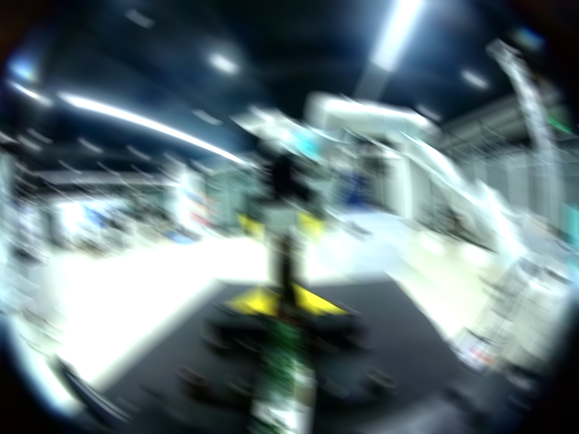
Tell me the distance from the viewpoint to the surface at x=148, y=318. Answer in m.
Looking through the camera, the surface at x=148, y=318 is about 1.40 metres away.
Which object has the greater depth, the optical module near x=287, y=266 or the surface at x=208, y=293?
Seen from the camera, of the optical module near x=287, y=266 and the surface at x=208, y=293 the further one is the surface at x=208, y=293.
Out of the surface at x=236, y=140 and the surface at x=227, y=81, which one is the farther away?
Of the surface at x=236, y=140 and the surface at x=227, y=81, the camera is farther from the surface at x=236, y=140.
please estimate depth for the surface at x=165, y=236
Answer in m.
The depth of the surface at x=165, y=236 is 5.23 metres.
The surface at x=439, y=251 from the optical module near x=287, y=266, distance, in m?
The actual distance between the surface at x=439, y=251 and the optical module near x=287, y=266 is close to 3.94 metres.
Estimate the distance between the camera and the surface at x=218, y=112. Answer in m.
The estimated depth of the surface at x=218, y=112 from the camera is 2.82 metres.
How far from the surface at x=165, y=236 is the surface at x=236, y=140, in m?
Measured in 3D, the distance from the surface at x=236, y=140 to the surface at x=165, y=236 is 3.87 metres.
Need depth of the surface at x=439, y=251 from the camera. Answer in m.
The camera is separated from the surface at x=439, y=251 by 2.78 metres.
